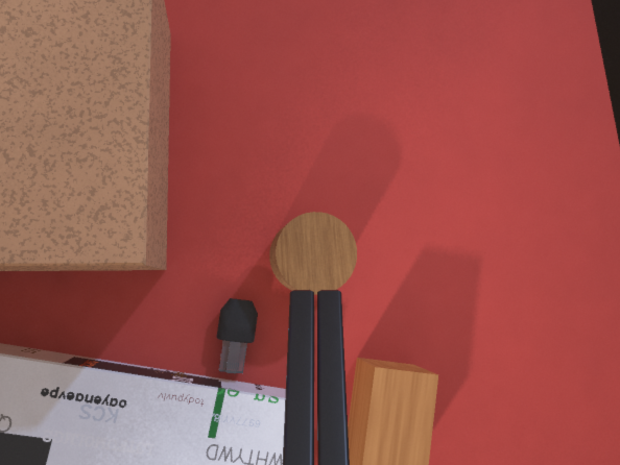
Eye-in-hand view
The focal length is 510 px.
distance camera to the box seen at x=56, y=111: 7.1in
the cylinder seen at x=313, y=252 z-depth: 9.5in
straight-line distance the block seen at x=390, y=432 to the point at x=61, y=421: 5.7in
